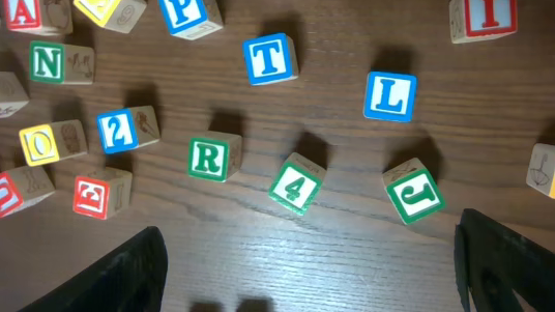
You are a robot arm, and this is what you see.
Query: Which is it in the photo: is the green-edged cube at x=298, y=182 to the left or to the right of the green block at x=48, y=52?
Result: Right
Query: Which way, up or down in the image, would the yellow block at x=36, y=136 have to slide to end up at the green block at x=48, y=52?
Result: Up
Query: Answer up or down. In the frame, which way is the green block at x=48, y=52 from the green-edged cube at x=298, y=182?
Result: Up
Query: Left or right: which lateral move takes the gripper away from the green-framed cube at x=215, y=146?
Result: Right
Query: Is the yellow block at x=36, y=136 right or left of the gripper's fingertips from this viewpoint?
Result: Left
